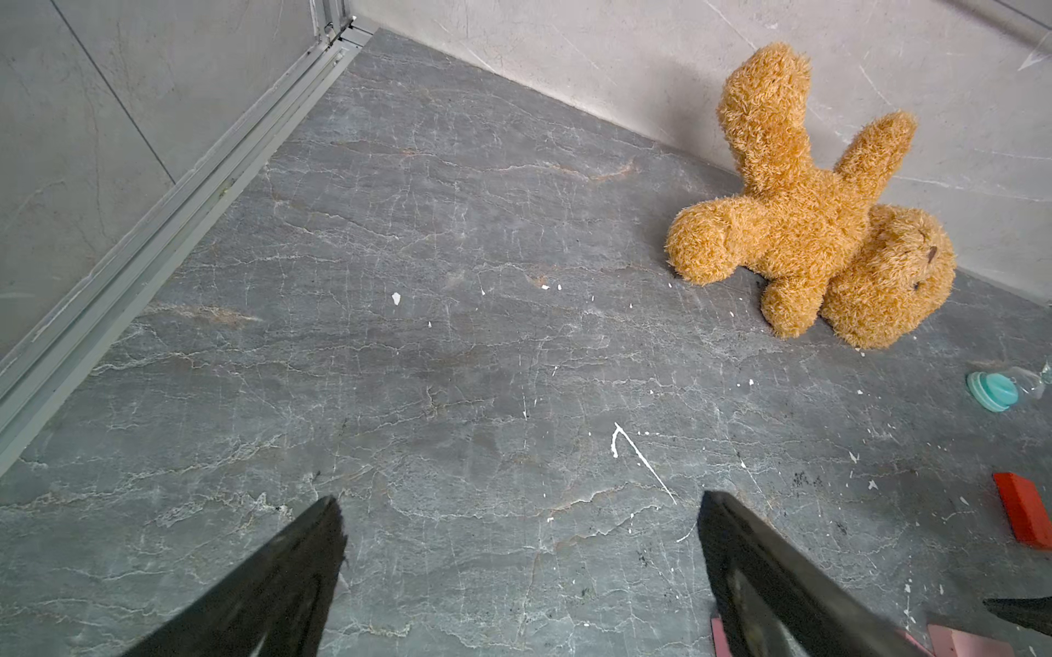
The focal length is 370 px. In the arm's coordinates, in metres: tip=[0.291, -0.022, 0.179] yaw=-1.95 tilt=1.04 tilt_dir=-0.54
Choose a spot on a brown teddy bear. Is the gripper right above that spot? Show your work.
Brown teddy bear: pixel (893, 286)
Where the gripper would land: (458, 540)
Error right in the image ~ 0.379 m
Error up in the image ~ 0.193 m
Image right, in the arm's axes = (cos(yaw), sin(yaw)) = (cos(-1.95), sin(-1.95)) = (-0.370, -0.929)
Image up, in the arm's axes = (-sin(yaw), cos(yaw)) = (0.929, -0.370)
Move = error right * image right + error up * image up = 0.379 * (-0.370, -0.929) + 0.193 * (0.929, -0.370) = (0.039, -0.424) m
Goal = tip + move = (0.291, -0.022) + (0.039, -0.424) = (0.330, -0.446) m
Distance to move = sqrt(0.039**2 + (-0.424)**2) = 0.426 m
Lined up (within 0.02 m)? 0.426 >= 0.02, so no
